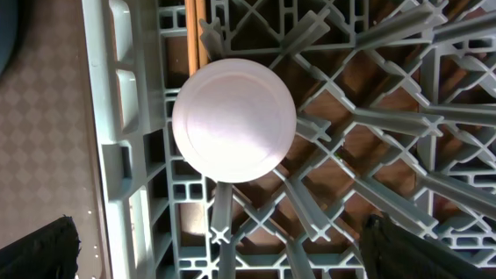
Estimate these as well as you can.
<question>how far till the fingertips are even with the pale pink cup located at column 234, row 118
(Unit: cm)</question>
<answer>Roughly 4.7 centimeters.</answer>
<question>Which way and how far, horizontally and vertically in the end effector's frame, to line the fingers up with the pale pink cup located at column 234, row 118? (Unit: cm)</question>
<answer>Right: 1.0 centimeters, up: 2.6 centimeters.</answer>
